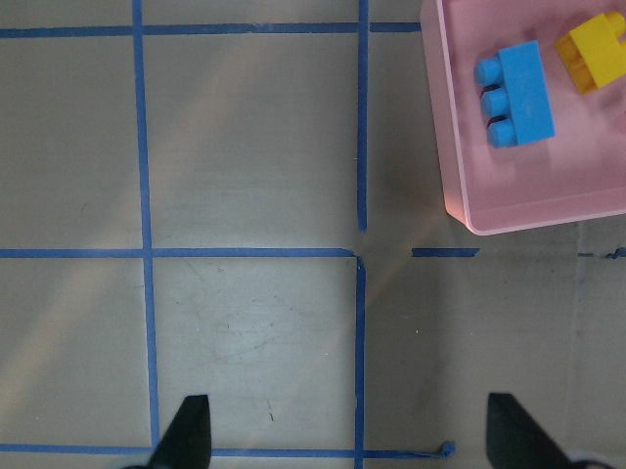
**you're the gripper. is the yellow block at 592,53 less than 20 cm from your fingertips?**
no

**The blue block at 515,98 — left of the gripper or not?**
no

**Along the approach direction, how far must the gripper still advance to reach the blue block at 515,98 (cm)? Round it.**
31

